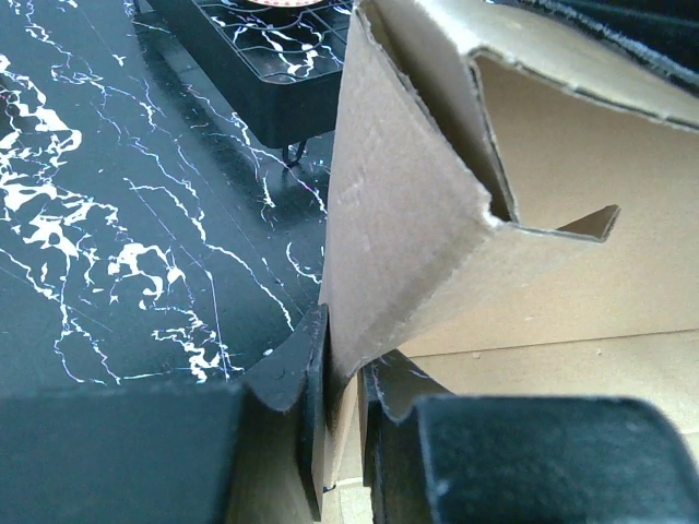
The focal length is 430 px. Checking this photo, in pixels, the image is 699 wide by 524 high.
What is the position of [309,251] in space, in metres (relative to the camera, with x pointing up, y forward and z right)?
(0.009, 0.270, -0.026)

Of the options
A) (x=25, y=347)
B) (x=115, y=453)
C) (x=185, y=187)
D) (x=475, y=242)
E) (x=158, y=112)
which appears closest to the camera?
(x=115, y=453)

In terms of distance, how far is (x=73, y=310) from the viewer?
0.23 m

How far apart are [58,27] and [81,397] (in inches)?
17.56

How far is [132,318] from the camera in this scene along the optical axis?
0.752 ft

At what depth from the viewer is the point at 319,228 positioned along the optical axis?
0.921ft

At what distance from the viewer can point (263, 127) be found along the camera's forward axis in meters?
0.27

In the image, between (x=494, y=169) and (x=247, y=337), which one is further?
(x=247, y=337)

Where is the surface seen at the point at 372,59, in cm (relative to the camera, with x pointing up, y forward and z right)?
(3.6, 7.4, 0.4)

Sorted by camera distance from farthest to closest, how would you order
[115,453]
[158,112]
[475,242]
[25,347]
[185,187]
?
[158,112] > [185,187] > [25,347] > [475,242] > [115,453]

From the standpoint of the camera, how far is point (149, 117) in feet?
1.03

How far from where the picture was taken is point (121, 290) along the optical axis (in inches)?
9.33

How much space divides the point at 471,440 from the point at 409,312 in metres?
0.04

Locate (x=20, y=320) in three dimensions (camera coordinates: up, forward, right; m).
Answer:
(-0.028, 0.219, -0.172)

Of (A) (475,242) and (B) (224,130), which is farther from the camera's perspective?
(B) (224,130)

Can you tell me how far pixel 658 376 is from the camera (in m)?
0.25

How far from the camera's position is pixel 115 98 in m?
0.32

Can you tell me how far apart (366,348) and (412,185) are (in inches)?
1.39

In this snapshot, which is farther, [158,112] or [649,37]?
[158,112]

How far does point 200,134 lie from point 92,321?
6.13 inches

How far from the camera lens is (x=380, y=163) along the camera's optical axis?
0.245 ft

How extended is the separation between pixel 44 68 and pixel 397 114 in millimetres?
376

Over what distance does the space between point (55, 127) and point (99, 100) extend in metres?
0.04
